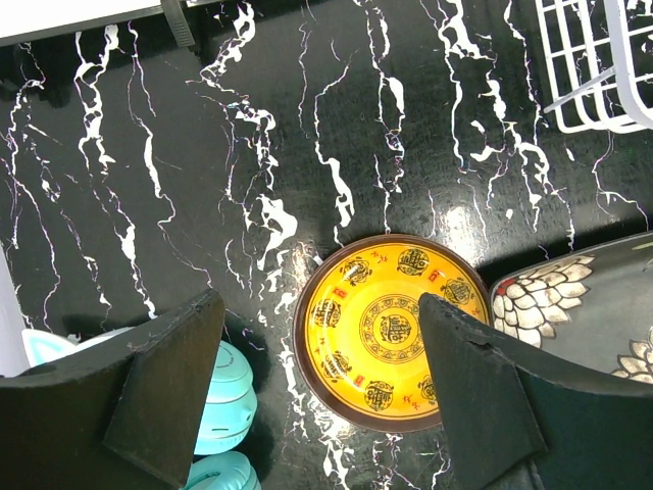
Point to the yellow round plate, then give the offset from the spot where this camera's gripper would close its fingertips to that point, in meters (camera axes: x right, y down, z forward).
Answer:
[393, 342], offset (0.052, 0.053, 0.159)

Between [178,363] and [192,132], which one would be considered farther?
[192,132]

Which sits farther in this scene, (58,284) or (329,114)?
(58,284)

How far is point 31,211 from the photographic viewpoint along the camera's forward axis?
0.326 metres

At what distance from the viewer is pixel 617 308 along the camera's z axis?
0.287 metres

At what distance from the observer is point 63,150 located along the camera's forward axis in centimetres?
31.8

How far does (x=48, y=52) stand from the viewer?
1.019 feet

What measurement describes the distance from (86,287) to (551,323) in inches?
14.53

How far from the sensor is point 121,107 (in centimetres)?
31.1

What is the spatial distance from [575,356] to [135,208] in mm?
360

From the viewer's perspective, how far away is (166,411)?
0.315 feet

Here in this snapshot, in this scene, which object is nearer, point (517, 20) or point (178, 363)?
point (178, 363)

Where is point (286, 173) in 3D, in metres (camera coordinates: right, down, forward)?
(-0.032, -0.058, 0.305)

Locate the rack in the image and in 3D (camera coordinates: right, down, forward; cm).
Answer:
[597, 61], at (19.1, -13.2, 27.9)

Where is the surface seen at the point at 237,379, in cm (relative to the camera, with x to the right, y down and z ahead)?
(-6.2, 9.0, 27.3)

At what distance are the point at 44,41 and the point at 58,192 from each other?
0.387 ft

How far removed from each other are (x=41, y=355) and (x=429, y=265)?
0.310 meters

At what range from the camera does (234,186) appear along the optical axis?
0.310 metres

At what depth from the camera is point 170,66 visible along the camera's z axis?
0.998ft
